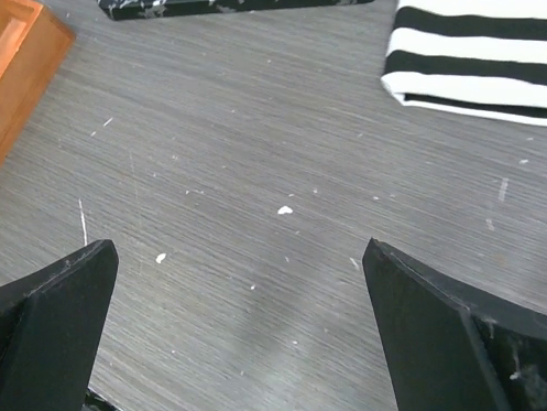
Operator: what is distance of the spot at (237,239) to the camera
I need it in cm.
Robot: 33.4 cm
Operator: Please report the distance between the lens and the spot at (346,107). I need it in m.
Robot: 0.343 m
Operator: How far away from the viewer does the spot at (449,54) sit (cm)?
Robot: 32.5 cm
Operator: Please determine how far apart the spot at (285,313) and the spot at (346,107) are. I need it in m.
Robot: 0.164 m
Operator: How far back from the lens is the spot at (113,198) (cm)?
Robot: 36.3 cm
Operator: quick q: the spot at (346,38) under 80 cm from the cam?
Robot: Yes
